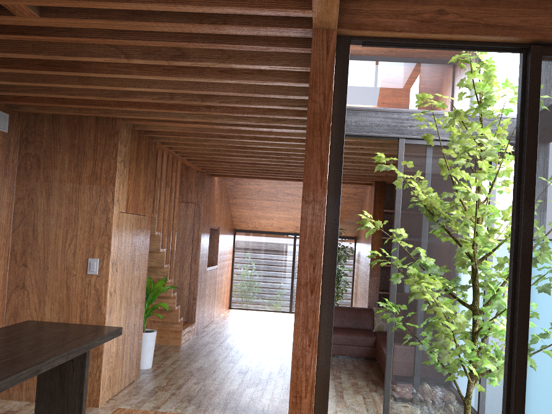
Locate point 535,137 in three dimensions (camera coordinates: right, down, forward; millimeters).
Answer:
(1046, -279, 2195)

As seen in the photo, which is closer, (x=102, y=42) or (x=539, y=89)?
(x=539, y=89)

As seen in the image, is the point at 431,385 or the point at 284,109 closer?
the point at 284,109

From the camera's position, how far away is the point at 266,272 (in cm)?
1066

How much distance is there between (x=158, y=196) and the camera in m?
5.70

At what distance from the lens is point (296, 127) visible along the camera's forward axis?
14.3 ft

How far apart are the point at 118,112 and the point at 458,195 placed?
2633 mm

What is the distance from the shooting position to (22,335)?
347cm

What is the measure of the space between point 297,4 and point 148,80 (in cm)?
158

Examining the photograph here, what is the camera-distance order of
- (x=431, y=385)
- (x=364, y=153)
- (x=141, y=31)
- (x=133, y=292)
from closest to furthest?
(x=141, y=31) < (x=431, y=385) < (x=133, y=292) < (x=364, y=153)

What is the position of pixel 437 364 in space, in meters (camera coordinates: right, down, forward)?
(0.96, 0.93, 3.21)

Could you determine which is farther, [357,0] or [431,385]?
[431,385]

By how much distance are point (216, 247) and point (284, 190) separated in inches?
60.7

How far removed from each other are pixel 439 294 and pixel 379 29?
127 cm

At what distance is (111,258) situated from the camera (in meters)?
4.42

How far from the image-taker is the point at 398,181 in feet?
11.1

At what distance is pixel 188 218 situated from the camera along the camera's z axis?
7.77 m

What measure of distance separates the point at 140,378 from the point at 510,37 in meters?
4.45

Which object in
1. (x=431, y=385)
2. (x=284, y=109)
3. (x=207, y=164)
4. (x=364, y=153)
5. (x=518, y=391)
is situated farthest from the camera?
(x=207, y=164)

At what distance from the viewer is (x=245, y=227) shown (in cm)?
1066

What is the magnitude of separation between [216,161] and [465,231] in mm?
3940

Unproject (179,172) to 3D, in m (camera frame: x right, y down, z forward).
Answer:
(-1.14, -0.41, 6.53)

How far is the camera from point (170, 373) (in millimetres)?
5512
